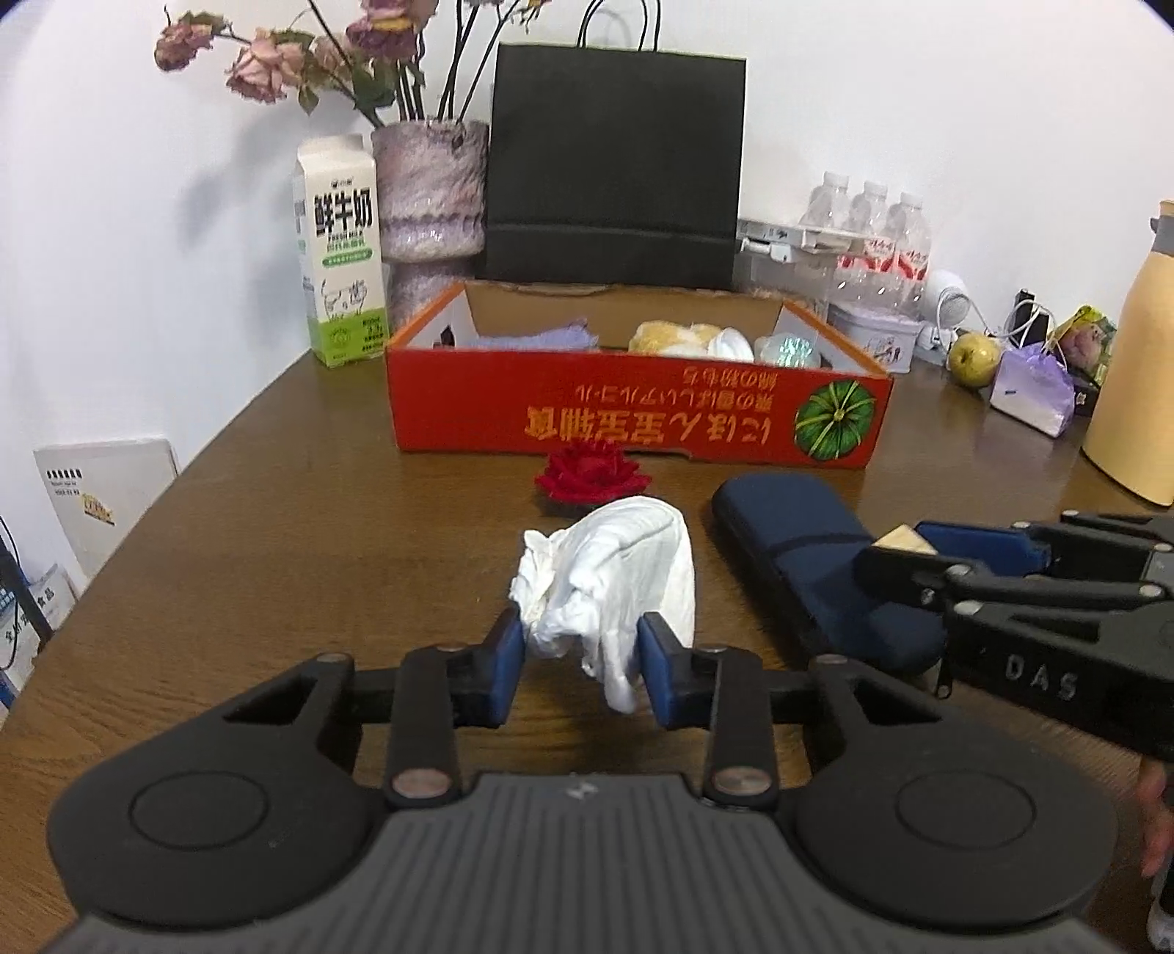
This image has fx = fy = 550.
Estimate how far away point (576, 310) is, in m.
0.503
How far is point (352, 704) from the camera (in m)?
0.086
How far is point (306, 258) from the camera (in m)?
0.438
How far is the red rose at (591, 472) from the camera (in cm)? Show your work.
True size: about 5.0 cm
Endpoints: (543, 472), (639, 472)
Size in the image = 639 - 543 = 96 px
Depth = focal length * true size / size in the image = 550 * 5.0 / 96 = 28.6 cm
